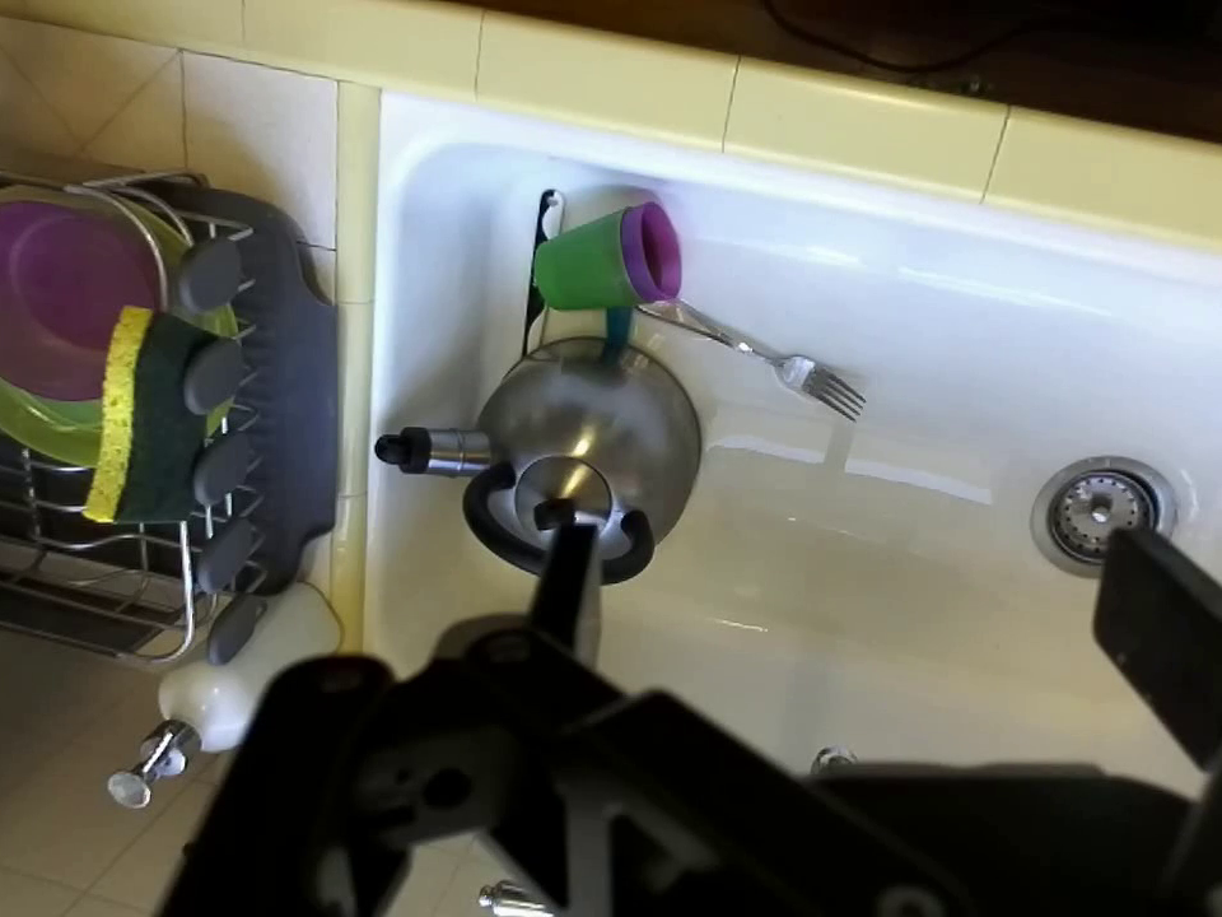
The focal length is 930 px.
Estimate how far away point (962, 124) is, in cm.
52.8
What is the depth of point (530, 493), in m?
0.702
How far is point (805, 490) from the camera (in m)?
0.823
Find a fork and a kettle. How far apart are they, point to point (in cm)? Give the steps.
Fork: at (807, 377), depth ≈ 78.0 cm
Kettle: at (581, 450), depth ≈ 71.5 cm
Offset across the image ≈ 19.3 cm
Depth offset = 78.0 - 71.5 = 6.5 cm
Total distance = sqrt(offset across the image^2 + depth offset^2) = sqrt(19.3^2 + 6.5^2) = 20.4 cm
